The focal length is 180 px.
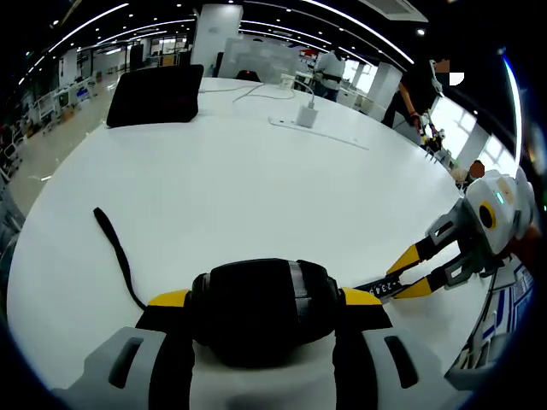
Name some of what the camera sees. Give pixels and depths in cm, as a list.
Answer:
- tape measure case (257, 328): 6.3 cm

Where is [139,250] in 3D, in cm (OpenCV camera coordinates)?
(-13.2, 4.3, 14.8)

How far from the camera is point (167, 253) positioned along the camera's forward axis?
0.156 meters

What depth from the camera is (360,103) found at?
4.412 meters

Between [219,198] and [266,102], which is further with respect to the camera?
[266,102]

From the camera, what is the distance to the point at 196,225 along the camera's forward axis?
7.26 inches

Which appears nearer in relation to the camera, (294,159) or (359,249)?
(359,249)

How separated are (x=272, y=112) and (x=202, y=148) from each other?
0.938ft

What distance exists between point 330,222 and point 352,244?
4.3cm

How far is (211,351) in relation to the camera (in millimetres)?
105

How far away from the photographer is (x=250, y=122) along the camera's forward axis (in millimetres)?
386

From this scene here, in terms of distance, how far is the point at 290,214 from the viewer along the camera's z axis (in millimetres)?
223

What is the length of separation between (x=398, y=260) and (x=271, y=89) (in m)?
0.861

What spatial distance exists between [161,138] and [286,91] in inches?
28.32

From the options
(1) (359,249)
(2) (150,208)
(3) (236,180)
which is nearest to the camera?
(2) (150,208)

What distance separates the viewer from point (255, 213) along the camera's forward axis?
0.697ft

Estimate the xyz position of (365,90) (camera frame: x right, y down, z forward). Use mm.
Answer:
(3227, -3956, 4392)

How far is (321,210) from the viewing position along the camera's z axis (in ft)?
0.790
